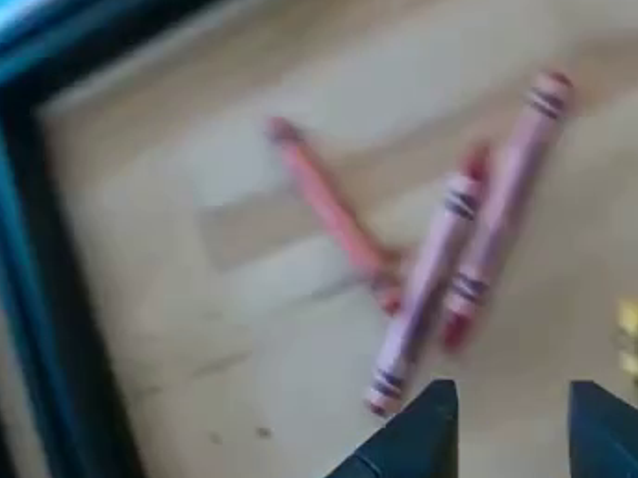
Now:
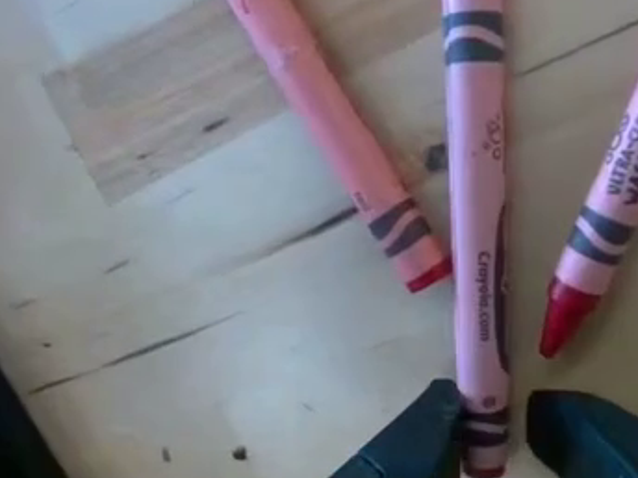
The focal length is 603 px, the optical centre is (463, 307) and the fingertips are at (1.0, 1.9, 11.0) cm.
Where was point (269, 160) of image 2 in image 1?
[311, 257]
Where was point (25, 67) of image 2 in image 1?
[186, 209]
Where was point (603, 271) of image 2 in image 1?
[472, 306]
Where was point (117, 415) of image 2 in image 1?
[188, 412]
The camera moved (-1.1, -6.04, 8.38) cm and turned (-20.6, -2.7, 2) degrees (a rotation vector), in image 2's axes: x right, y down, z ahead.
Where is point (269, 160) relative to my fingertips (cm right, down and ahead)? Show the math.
In image 1: (311, 257)
Lens distortion: small
Corrected for the turn = (311, 257) rotated by (20.6, 2.7, -2) degrees = (322, 29)
Shift in y = 29 - 160 = -131 px
Pixels from centre = 29 - 307 = -278 px
Depth = (focal length * move down - pixels from centre * move ahead) / shift = (603 * (-6.04) - (-278) * 8.38) / (-131) = (-3642.12 - (-2329.64)) / (-131) = -1312.48 / (-131) = 10.0 cm
Right of the camera = (x - centre x) * depth / focal length = (269 - 463) * 10.0 / 603 = -3.2 cm
Down from the camera = (y - centre y) * depth / focal length = (160 - 307) * 10.0 / 603 = -2.4 cm
Offset = (right, down, depth) - fingertips = (-3.2, -2.4, 10.0) - (1.0, 1.9, 11.0) = (-4.2, -4.3, -1.0) cm
Between the fingers? no
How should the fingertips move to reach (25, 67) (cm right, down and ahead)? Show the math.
In image 1: (186, 209)
Lens distortion: small
Corrected for the turn = (186, 209) rotated by (20.6, 2.7, -2) degrees = (178, -22)
Shift in x = 178 - 25 = 153 px
Pixels from centre = 178 - 463 = -285 px
Depth = (focal length * move right - pixels from centre * move ahead) / shift = (603 * (-1.1) - (-285) * 8.38) / 153 = (-663.3 - (-2388.3)) / 153 = 1725 / 153 = 11.3 cm
Right of the camera = (x - centre x) * depth / focal length = (25 - 463) * 11.3 / 603 = -8.2 cm
Down from the camera = (y - centre y) * depth / focal length = (67 - 307) * 11.3 / 603 = -4.5 cm
Offset = (right, down, depth) - fingertips = (-8.2, -4.5, 11.3) - (1.0, 1.9, 11.0) = (-9.2, -6.4, 0.3) cm
Between the fingers? no
